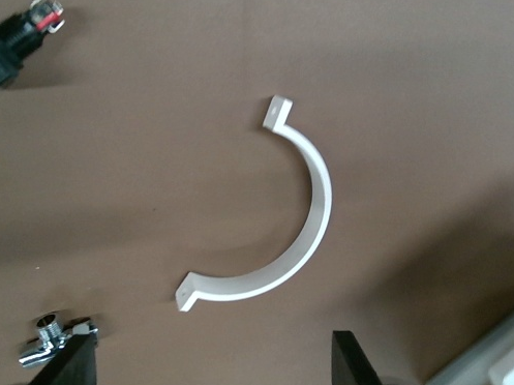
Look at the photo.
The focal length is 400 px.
[INFO] the white curved strip near (x=303, y=244) side relative to gripper (left/right): Right.
[INFO] viewer distance to the white curved strip near (x=303, y=244): 36.0 cm.
